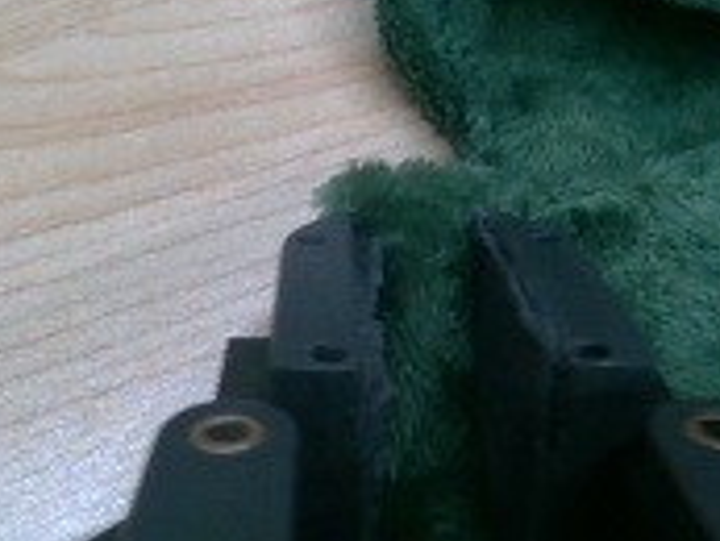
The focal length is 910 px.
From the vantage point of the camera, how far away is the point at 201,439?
0.07 meters

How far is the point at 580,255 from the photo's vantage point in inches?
3.39

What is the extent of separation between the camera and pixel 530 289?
0.08 m

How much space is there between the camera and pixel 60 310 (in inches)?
4.29

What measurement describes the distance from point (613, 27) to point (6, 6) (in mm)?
82

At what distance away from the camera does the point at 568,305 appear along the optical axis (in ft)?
0.26

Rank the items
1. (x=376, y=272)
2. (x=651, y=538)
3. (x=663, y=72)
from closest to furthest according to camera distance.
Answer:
1. (x=651, y=538)
2. (x=376, y=272)
3. (x=663, y=72)

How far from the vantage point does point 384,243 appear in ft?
0.30

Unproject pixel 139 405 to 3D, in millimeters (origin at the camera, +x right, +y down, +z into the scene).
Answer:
(-26, 16, 106)

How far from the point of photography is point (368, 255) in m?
0.09

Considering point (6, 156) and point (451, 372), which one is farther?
point (6, 156)

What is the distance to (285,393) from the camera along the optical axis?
72 mm

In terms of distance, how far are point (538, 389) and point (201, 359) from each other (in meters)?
0.05

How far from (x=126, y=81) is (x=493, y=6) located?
5.0 centimetres

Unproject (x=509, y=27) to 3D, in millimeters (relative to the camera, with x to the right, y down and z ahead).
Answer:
(18, -30, 111)

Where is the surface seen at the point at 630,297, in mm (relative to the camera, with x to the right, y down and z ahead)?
(27, 3, 93)

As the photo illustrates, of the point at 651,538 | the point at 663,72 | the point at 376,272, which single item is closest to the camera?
the point at 651,538

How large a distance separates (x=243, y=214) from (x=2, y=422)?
0.128ft

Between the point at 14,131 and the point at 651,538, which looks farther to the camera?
the point at 14,131

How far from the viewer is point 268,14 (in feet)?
0.43

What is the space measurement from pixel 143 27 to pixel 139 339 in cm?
4.6
